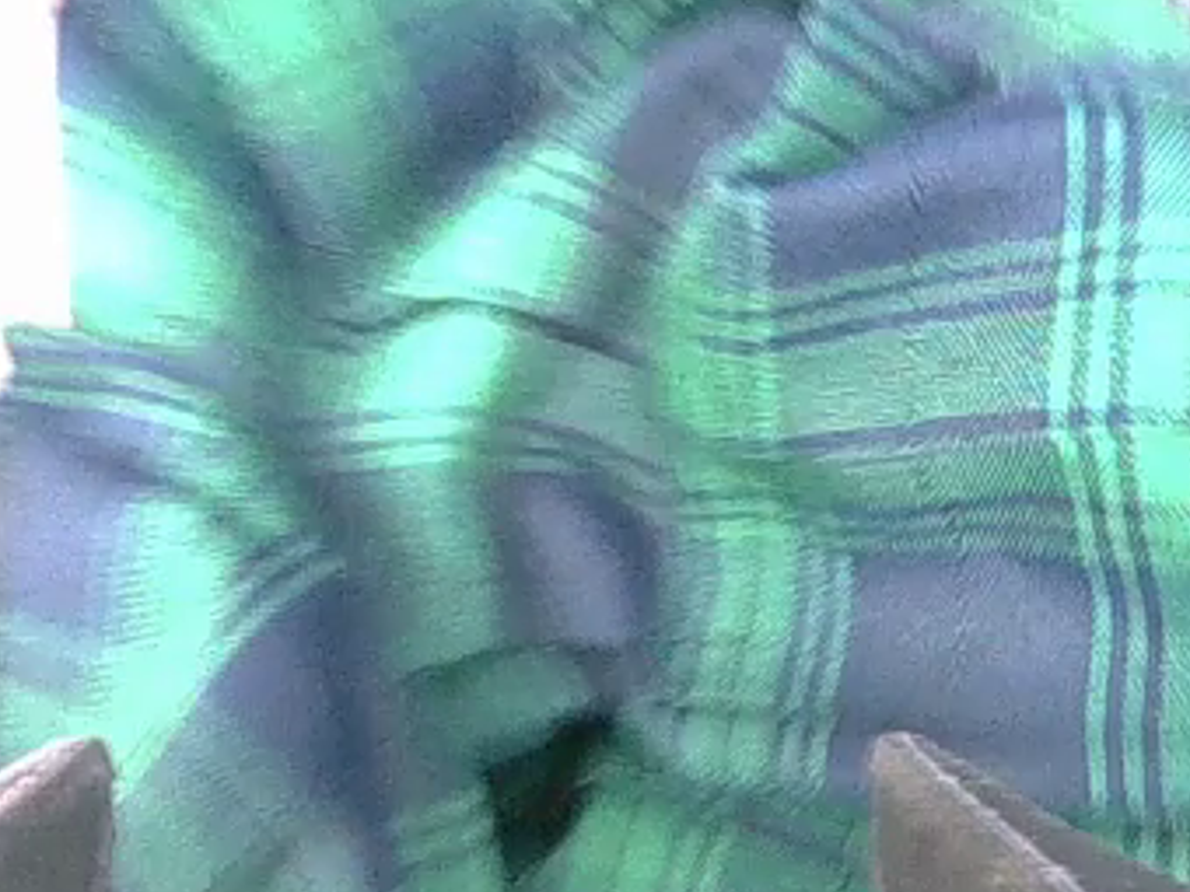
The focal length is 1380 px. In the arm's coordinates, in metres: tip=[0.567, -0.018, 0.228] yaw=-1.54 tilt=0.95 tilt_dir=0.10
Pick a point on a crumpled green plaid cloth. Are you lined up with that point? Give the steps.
Crumpled green plaid cloth: at (813, 512)
Going straight down, the gripper lands at: (569, 733)
Error right in the image: about 0.044 m
Error up in the image: about 0.038 m
Image right, in the arm's axes = (cos(yaw), sin(yaw)) = (cos(-1.54), sin(-1.54)) = (0.031, -1.000)
Image up, in the arm's axes = (-sin(yaw), cos(yaw)) = (1.000, 0.031)
Move = error right * image right + error up * image up = 0.044 * (0.031, -1.000) + 0.038 * (1.000, 0.031) = (0.039, -0.043) m
New position = tip + move = (0.567, -0.018) + (0.039, -0.043) = (0.606, -0.061) m
Length of the move = sqrt(0.039^2 + (-0.043)^2) = 0.058 m
Lined up (within 0.02 m)? 0.058 >= 0.02, so no
